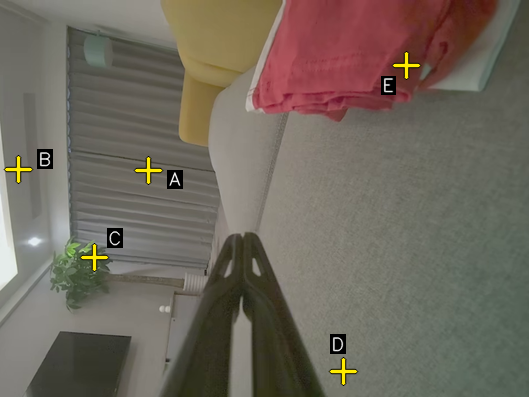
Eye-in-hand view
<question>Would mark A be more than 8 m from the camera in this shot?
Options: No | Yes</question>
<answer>No</answer>
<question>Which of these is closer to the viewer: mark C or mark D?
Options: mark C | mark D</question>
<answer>mark D</answer>
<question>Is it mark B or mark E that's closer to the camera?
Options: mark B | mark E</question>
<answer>mark E</answer>
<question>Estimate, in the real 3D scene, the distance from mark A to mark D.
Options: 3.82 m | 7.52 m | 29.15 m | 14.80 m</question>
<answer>3.82 m</answer>
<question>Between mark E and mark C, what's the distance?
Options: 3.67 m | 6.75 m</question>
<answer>3.67 m</answer>
